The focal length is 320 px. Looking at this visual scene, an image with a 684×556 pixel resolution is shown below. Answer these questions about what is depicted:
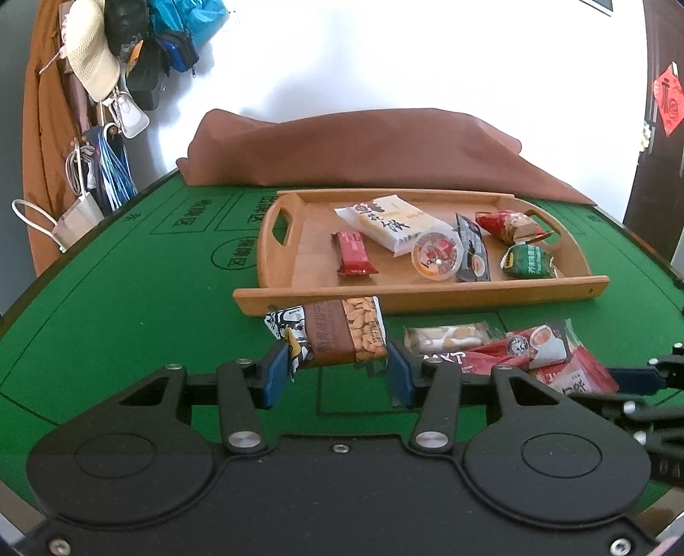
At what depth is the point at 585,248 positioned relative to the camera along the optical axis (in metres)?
0.38

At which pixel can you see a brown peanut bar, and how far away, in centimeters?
[338,338], 15.7 centimeters

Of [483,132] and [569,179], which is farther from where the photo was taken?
[569,179]

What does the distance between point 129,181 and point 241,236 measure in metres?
0.64

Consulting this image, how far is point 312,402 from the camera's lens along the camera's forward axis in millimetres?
197

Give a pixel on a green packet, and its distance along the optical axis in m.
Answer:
[530, 261], 0.289 m

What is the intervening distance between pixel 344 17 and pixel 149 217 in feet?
2.75

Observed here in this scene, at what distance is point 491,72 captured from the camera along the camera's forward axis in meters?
0.84

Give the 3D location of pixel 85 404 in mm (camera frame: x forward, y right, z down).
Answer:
(173, -199, 105)

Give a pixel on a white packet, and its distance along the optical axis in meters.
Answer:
(391, 223), 0.339 meters

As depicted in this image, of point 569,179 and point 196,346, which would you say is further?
point 569,179

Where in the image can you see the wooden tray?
(419, 295)

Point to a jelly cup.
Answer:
(437, 255)

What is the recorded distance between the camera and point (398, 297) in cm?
25.6

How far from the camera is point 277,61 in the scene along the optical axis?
861 mm

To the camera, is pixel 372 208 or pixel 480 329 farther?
pixel 372 208

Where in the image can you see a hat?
[98,73]

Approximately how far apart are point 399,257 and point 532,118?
101.8 cm

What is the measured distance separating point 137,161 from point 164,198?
708 mm

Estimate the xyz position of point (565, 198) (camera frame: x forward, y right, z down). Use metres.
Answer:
(0.534, 0.470, -0.149)

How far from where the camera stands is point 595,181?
1008 mm

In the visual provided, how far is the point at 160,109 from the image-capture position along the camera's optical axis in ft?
3.03

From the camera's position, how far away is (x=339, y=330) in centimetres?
16.1
